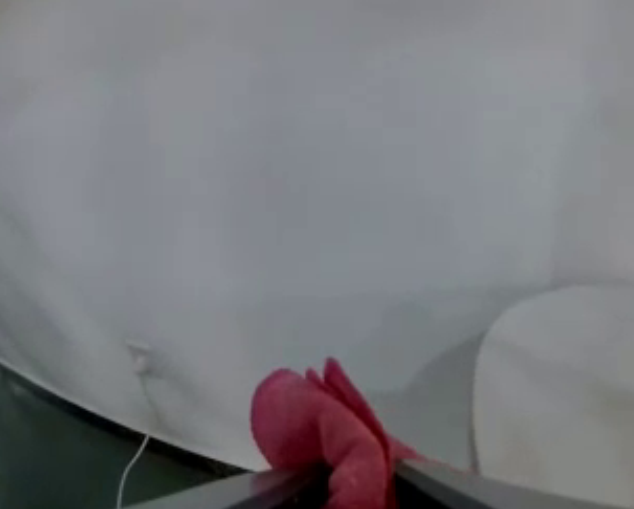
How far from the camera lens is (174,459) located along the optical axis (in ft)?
2.539

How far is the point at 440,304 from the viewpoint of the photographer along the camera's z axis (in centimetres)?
44.3

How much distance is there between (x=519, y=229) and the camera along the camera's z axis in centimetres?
38.0

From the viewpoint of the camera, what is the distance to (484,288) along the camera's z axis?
41.5 cm

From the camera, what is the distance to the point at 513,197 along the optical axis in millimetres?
372

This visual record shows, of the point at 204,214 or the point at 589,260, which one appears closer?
the point at 589,260

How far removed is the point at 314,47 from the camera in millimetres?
390

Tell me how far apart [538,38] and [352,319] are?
18.53 inches

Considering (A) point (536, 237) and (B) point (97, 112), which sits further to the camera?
(B) point (97, 112)

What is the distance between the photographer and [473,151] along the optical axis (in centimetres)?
37.3

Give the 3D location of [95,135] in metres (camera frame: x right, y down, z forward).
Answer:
(-0.417, -0.236, 0.539)

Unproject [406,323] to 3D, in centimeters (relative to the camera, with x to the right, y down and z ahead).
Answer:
(14.0, 10.6, 46.7)

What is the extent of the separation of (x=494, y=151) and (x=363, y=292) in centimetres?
27.1

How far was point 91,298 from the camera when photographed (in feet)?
2.273

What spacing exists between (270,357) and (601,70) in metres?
0.676

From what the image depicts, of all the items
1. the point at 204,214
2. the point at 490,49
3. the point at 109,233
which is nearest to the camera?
the point at 490,49

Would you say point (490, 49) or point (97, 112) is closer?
point (490, 49)

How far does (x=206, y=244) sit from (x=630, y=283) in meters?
0.685

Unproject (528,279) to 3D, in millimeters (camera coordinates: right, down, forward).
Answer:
(301, 27, 393)

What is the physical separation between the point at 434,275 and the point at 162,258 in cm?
48.4

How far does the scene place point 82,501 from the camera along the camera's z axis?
0.686 m

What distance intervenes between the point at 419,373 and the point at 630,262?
0.380 metres

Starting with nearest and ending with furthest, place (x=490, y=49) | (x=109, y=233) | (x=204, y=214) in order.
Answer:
(x=490, y=49) → (x=204, y=214) → (x=109, y=233)
